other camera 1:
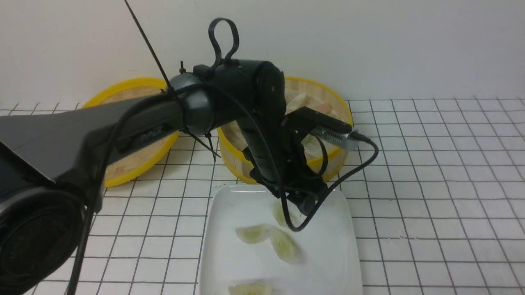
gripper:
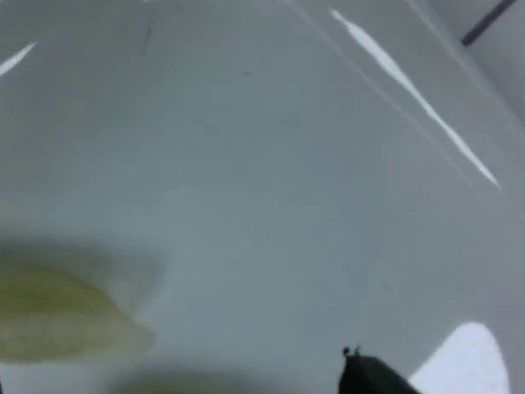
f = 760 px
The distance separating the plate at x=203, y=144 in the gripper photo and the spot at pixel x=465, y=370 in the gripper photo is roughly 85 mm.
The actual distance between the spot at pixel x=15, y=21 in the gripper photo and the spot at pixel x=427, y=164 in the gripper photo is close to 93 mm.
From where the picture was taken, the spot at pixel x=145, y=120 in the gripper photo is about 153 mm away.
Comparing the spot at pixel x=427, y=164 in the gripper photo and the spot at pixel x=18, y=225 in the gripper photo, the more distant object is the spot at pixel x=427, y=164 in the gripper photo.
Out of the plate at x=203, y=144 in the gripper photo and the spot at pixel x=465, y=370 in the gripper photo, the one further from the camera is the spot at pixel x=465, y=370 in the gripper photo.
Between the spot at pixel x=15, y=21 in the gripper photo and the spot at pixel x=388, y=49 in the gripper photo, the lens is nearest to the spot at pixel x=15, y=21 in the gripper photo.
